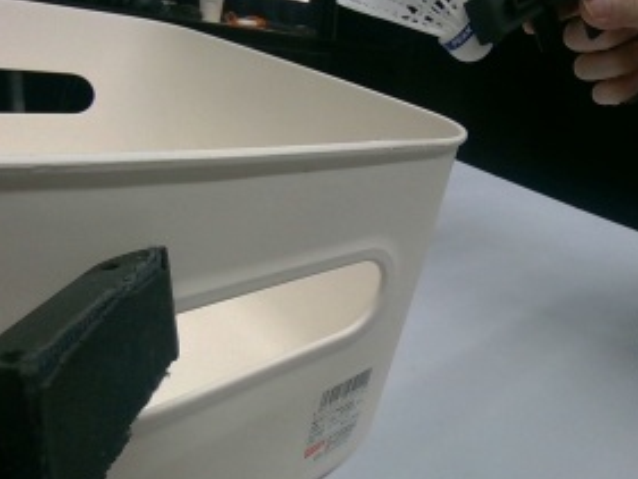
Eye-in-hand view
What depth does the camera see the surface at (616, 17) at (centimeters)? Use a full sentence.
In camera coordinates, the surface at (616, 17) has a depth of 24.6 cm.

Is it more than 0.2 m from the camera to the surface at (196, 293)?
No

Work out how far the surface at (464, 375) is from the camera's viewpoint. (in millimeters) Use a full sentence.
From where the picture was taken, the surface at (464, 375) is about 287 mm away.

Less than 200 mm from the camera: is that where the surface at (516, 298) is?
No

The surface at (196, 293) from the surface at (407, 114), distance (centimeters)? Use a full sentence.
The vector from the surface at (196, 293) to the surface at (407, 114) has a length of 12.1 cm.

